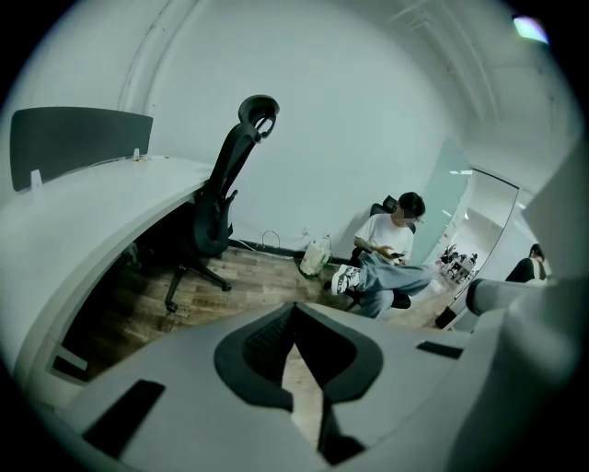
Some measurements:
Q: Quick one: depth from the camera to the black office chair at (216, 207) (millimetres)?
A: ~659 mm
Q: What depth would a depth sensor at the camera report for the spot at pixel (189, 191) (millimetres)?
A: ~382 mm
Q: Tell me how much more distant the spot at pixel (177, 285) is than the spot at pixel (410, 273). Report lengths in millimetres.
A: ~126 mm
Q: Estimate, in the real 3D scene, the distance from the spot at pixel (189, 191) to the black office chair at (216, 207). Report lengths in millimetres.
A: ~282 mm
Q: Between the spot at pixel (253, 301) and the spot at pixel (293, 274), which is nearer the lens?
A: The spot at pixel (253, 301)
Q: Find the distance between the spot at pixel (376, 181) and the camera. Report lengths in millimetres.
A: ~1298 mm
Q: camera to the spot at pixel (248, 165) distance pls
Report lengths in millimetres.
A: ~972 mm
